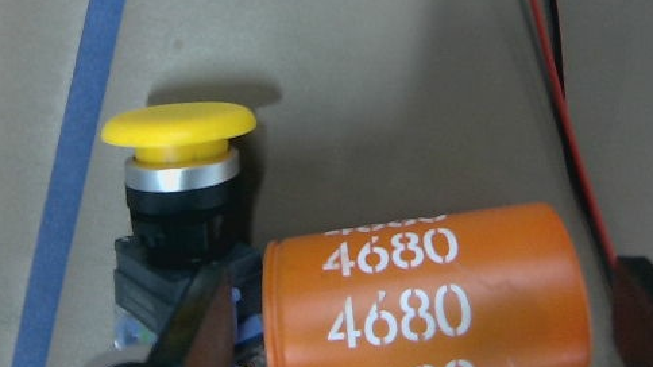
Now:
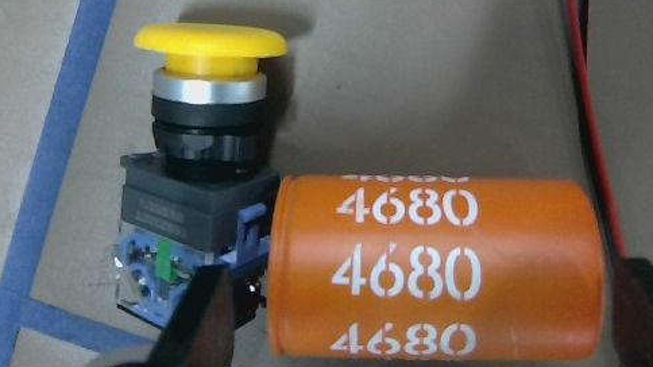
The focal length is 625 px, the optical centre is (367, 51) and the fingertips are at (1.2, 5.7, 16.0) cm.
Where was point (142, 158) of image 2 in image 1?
[131, 243]
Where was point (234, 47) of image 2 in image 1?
[201, 132]
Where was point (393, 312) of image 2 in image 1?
[391, 358]
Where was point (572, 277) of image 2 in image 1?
[556, 298]
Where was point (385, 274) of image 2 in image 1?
[378, 323]
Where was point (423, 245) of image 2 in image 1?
[411, 288]
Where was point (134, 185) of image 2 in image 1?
[122, 271]
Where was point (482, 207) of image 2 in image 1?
[462, 241]
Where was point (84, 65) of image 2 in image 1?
[78, 153]
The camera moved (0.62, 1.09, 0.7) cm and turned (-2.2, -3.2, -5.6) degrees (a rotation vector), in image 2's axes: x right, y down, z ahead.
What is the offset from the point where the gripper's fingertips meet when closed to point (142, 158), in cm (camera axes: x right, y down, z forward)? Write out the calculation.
Same point in image 1: (131, 243)
Lens distortion: small
With the camera's turn undone = (131, 243) rotated by (2.2, 3.2, 5.6) degrees = (156, 192)
Shift in y = 192 - 158 = 34 px
Pixels from centre = 192 - 51 = 141 px
Depth = (focal length × move down - pixels from centre × move ahead) / shift = (625 × 1.09 - 141 × 0.7) / 34 = (681.25 - 98.7) / 34 = 582.55 / 34 = 17.1 cm
Right of the camera = (x - centre x) × depth / focal length = (142 - 367) × 17.1 / 625 = -6.2 cm
Down from the camera = (y - centre y) × depth / focal length = (158 - 51) × 17.1 / 625 = 2.9 cm
Offset = (right, down, depth) - fingertips = (-6.2, 2.9, 17.1) - (1.2, 5.7, 16.0) = (-7.4, -2.8, 1.1) cm
Would closing now pinch that exact spot? no
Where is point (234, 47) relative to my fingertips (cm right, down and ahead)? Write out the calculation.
Same point in image 1: (201, 132)
Lens distortion: small
With the camera's turn undone = (201, 132) rotated by (2.2, 3.2, 5.6) degrees = (233, 92)
Shift in y = 92 - 47 = 45 px
Pixels from centre = 92 - 51 = 41 px
Depth = (focal length × move down - pixels from centre × move ahead) / shift = (625 × 1.09 - 41 × 0.7) / 45 = (681.25 - 28.7) / 45 = 652.55 / 45 = 14.5 cm
Right of the camera = (x - centre x) × depth / focal length = (234 - 367) × 14.5 / 625 = -3.1 cm
Down from the camera = (y - centre y) × depth / focal length = (47 - 51) × 14.5 / 625 = -0.1 cm
Offset = (right, down, depth) - fingertips = (-3.1, -0.1, 14.5) - (1.2, 5.7, 16.0) = (-4.3, -5.8, -1.5) cm
Would closing now pinch that exact spot? no
